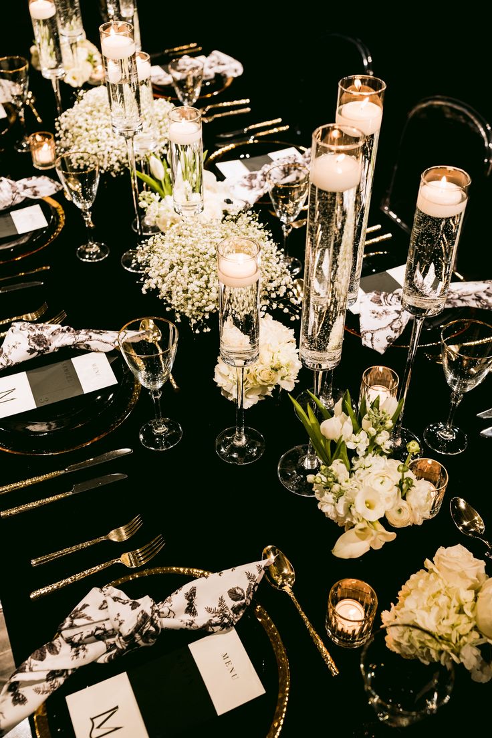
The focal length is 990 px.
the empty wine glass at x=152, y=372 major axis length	0.2 meters
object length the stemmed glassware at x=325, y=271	0.5 meters
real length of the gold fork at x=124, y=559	0.2 meters
